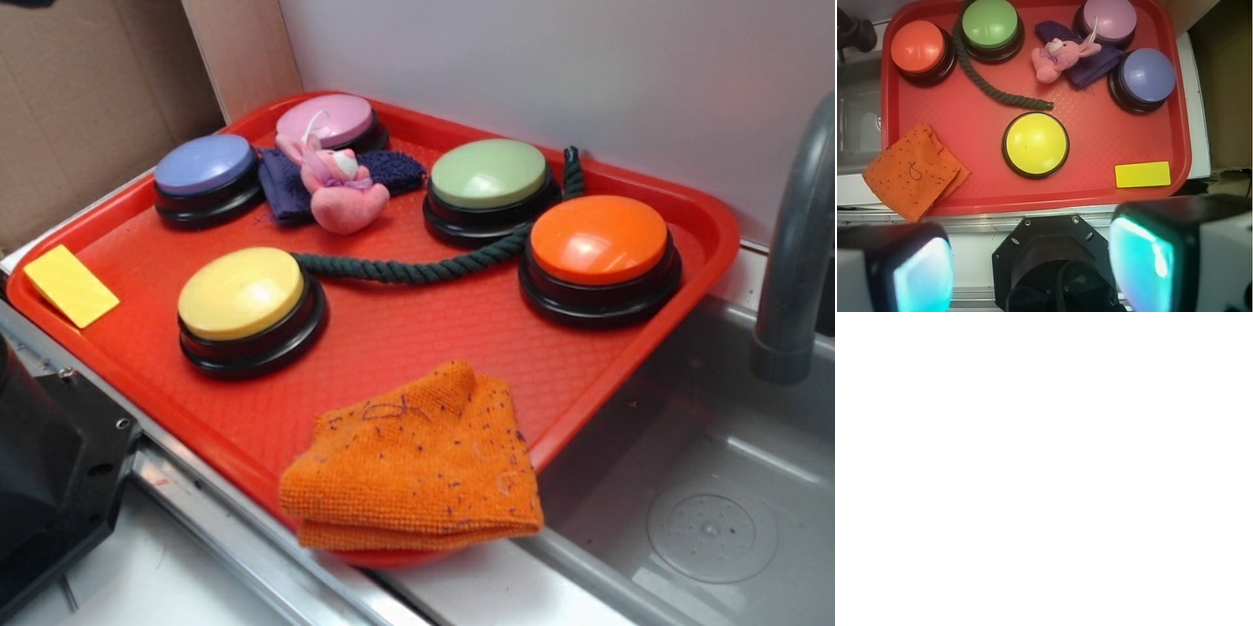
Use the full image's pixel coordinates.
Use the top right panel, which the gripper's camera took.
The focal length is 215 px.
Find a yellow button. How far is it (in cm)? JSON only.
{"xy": [1035, 144], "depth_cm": 25.3}
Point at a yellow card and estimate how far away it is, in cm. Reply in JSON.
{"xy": [1143, 175], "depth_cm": 27.8}
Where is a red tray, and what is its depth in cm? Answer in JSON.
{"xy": [1097, 149], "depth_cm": 28.7}
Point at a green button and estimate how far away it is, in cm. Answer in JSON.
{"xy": [991, 23], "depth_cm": 25.8}
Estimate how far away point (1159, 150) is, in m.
0.290
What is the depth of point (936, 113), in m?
0.283
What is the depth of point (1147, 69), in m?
0.262
